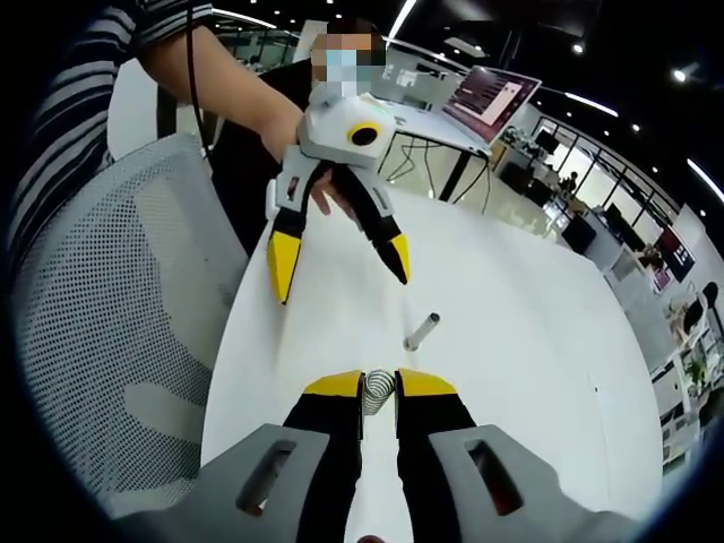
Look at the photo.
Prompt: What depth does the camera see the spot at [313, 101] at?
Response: 0.158 meters

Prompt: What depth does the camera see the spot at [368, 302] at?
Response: 0.278 meters

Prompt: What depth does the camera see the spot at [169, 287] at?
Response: 0.155 meters

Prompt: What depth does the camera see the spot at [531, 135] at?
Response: 3.936 meters

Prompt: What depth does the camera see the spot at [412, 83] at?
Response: 3.590 meters

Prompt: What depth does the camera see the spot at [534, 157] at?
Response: 3.533 meters

